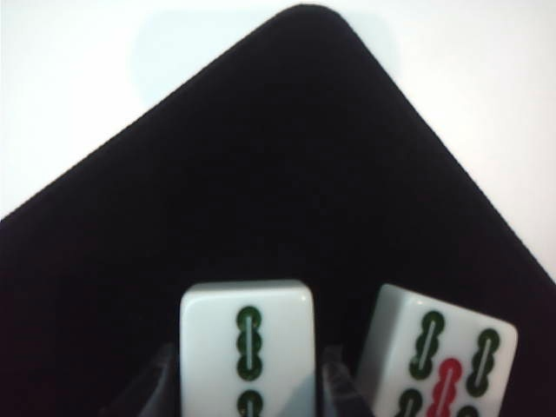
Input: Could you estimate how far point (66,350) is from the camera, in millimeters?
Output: About 109 mm from the camera.
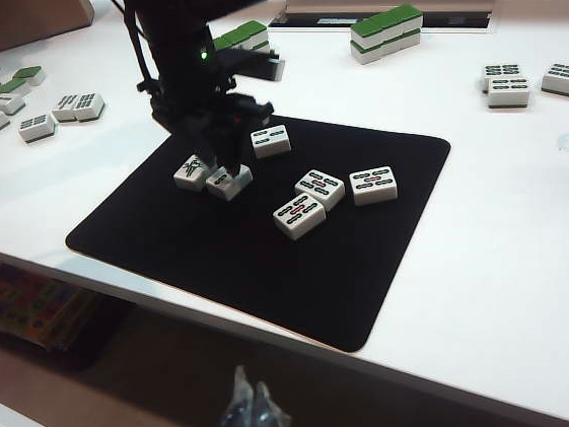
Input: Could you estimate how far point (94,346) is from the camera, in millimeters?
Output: About 1332 mm from the camera.
